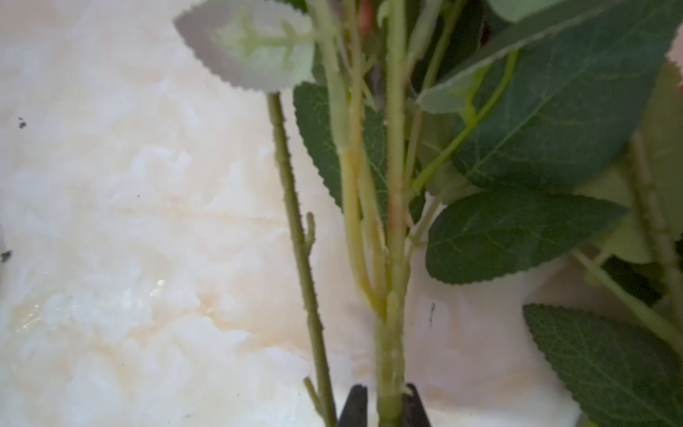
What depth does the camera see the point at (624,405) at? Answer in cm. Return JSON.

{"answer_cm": 7.9}

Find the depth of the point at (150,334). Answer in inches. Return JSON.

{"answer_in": 5.4}

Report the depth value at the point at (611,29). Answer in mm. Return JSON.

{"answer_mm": 68}

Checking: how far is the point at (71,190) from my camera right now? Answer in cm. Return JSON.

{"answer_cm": 14.9}

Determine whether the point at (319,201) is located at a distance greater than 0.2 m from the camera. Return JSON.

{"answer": false}

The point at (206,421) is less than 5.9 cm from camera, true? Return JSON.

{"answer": false}

